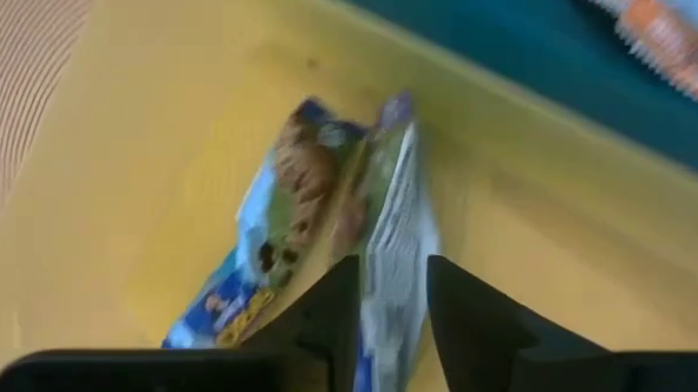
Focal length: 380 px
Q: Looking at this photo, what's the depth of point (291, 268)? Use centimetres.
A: 17 centimetres
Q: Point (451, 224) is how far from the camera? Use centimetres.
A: 16 centimetres
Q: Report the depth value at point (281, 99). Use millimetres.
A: 188 millimetres
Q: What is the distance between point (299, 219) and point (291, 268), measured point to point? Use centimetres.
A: 3 centimetres
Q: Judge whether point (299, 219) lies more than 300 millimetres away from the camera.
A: No
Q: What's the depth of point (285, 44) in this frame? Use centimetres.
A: 19 centimetres
